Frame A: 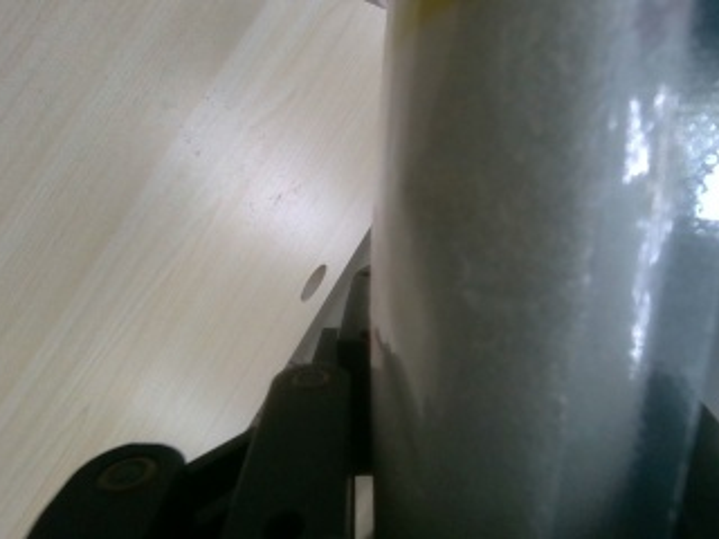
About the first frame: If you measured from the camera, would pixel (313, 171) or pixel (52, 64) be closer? pixel (52, 64)
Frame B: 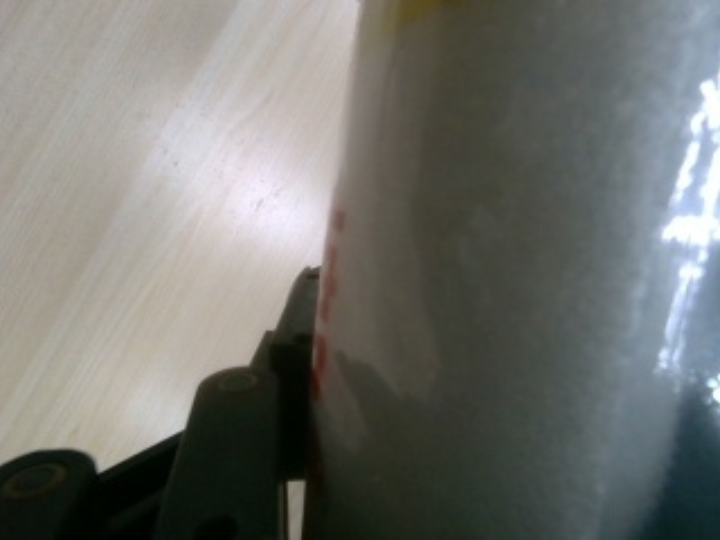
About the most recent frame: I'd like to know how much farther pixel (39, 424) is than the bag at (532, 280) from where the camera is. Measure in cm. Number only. 21.2
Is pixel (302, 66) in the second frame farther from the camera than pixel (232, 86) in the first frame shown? yes
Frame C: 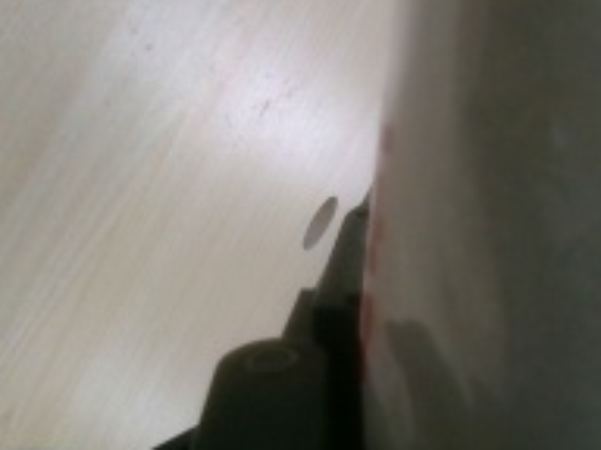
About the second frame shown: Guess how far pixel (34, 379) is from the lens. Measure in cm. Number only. 24.8
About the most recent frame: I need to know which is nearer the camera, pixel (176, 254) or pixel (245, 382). pixel (245, 382)
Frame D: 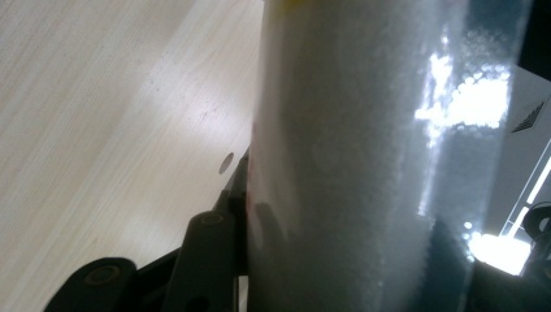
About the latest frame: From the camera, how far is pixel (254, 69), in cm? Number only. 46.4
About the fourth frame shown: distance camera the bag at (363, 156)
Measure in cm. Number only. 5.7
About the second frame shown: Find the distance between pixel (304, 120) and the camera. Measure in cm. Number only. 39.3
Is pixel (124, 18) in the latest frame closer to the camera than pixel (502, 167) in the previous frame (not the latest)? no
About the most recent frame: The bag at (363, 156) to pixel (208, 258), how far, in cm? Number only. 4.1
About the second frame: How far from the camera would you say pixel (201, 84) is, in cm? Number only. 25.8
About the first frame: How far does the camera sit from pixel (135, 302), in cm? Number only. 30.8
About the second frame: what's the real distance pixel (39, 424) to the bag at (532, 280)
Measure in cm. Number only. 29.8
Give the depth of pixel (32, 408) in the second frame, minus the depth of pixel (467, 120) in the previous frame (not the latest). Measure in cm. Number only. 19.5
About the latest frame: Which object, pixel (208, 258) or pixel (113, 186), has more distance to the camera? pixel (113, 186)
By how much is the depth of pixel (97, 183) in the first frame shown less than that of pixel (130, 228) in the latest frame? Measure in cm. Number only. 13.0
